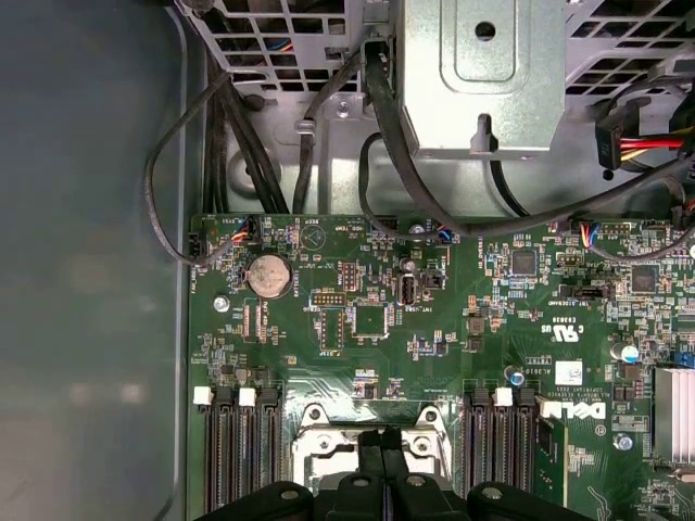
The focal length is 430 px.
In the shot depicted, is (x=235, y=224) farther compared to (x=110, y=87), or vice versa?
(x=235, y=224)

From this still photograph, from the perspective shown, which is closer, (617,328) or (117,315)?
(117,315)

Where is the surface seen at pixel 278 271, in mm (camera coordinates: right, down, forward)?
(-32, 2, 203)

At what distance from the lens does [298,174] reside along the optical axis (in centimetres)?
22.7

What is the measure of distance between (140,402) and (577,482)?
0.203 m

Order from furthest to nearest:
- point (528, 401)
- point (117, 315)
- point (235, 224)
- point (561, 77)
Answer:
point (235, 224) > point (528, 401) > point (117, 315) > point (561, 77)

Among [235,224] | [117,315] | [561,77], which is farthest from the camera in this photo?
[235,224]

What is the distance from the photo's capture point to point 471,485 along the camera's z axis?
0.669 feet

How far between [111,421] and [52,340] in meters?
0.045

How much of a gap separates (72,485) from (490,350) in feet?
0.569

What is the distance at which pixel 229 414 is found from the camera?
0.659ft

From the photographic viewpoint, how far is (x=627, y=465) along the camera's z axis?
0.674 ft

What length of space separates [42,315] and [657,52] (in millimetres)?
237

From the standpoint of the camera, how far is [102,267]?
0.469 ft

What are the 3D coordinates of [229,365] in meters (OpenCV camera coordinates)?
(-0.056, 0.048, 0.209)

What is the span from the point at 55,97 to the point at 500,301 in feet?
0.624

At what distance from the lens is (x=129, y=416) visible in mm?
162

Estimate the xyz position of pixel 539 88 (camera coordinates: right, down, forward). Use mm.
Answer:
(57, -53, 126)

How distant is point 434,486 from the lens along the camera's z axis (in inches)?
4.07

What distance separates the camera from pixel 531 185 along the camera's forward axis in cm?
22.1

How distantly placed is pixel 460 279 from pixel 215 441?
141 millimetres

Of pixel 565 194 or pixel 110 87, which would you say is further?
pixel 565 194

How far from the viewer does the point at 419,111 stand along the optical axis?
12.7 centimetres
